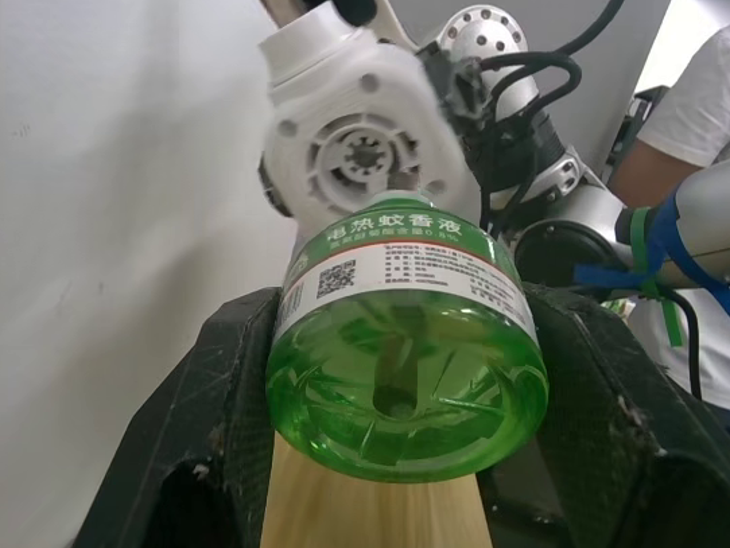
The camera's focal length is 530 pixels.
[INFO] the bottle near (408, 341) observed depth: 7.5 cm
[INFO] measured depth of the point at (422, 416): 8.4 cm
[INFO] camera depth of the point at (313, 27): 15.2 cm
[INFO] true distance the point at (313, 27) to the bottle near (408, 341): 11.4 cm
[INFO] estimated depth of the point at (181, 397): 6.4 cm
